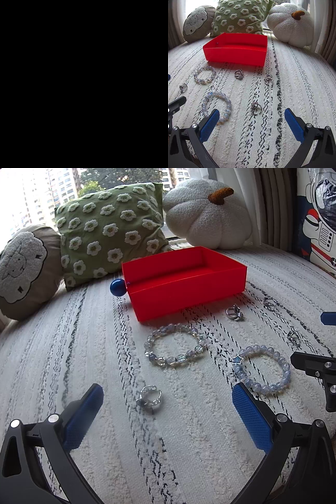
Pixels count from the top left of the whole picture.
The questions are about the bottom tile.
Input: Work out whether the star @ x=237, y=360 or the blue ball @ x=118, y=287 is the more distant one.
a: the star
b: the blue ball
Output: b
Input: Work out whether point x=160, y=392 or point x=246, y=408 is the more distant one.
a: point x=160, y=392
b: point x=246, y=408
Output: a
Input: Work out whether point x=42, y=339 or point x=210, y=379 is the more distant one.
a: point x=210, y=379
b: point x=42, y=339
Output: b
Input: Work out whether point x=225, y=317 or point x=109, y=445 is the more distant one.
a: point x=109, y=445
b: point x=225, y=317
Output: b
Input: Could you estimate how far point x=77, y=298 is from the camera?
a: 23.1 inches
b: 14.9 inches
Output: b
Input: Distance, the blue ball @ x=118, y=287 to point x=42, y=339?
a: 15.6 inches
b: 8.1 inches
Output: b
